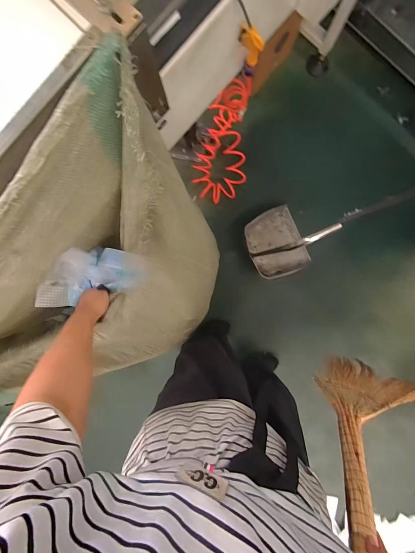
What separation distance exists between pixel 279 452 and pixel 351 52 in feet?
5.360

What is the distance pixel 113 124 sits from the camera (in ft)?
1.436

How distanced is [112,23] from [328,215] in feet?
4.980

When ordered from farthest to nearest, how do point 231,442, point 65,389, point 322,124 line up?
point 322,124, point 231,442, point 65,389

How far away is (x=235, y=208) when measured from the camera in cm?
125.1

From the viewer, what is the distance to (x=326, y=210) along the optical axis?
1.636 meters

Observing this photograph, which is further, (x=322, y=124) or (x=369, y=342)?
(x=322, y=124)

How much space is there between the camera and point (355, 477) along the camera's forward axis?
0.616m

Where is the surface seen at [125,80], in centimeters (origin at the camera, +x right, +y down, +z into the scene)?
(-10.8, -25.7, 36.9)

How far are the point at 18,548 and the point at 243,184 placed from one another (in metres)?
1.276

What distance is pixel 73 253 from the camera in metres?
0.553

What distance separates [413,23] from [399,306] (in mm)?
1197

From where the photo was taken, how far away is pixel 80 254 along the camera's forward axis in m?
0.564

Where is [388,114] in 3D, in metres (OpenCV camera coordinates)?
(0.828, -0.743, 1.287)

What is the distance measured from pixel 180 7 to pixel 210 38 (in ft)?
0.237

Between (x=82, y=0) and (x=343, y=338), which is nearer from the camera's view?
(x=82, y=0)

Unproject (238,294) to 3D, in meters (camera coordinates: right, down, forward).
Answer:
(0.145, 0.084, 1.308)

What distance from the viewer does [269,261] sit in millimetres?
1290

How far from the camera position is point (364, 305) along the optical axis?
4.351ft

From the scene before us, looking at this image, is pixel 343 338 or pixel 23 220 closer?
pixel 23 220

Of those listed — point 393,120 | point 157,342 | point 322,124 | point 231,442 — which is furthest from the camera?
point 322,124

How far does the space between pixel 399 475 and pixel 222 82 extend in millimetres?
1841

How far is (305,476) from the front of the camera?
42.5cm
